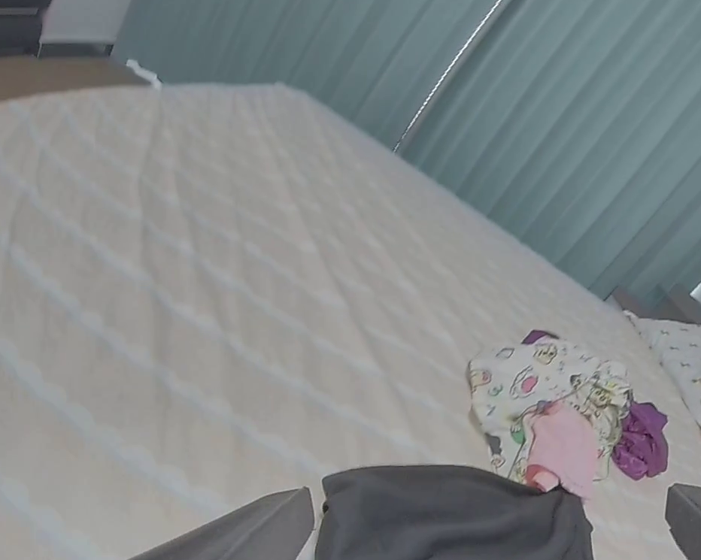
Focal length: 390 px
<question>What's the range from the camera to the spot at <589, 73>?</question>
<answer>From the lens, the spot at <589, 73> is about 1.30 meters away.</answer>
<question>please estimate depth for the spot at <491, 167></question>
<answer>From the viewpoint of this photo, the spot at <491, 167> is 1.59 meters away.</answer>
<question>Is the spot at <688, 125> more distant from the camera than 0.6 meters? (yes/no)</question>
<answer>Yes</answer>
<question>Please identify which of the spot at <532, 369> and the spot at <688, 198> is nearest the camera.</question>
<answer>Of the spot at <532, 369> and the spot at <688, 198>, the lower depth value goes to the spot at <532, 369>.</answer>
